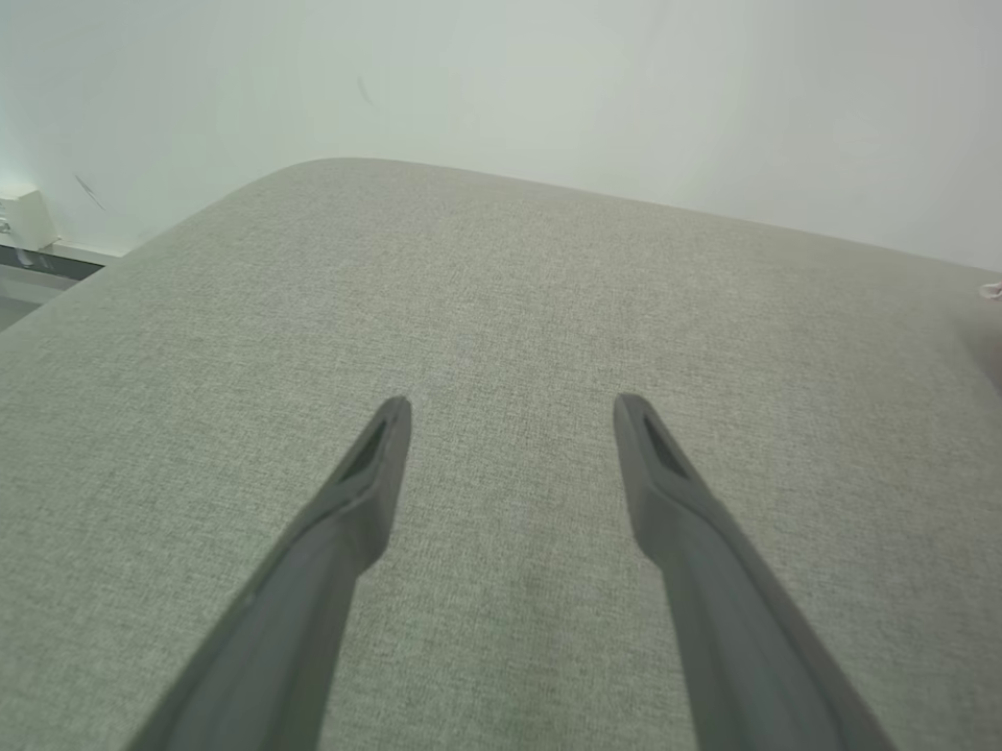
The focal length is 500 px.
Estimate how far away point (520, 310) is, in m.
0.269
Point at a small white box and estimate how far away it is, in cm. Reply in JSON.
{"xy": [7, 201], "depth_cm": 73.1}
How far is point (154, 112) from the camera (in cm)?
64.6
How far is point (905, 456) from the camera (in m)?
0.215
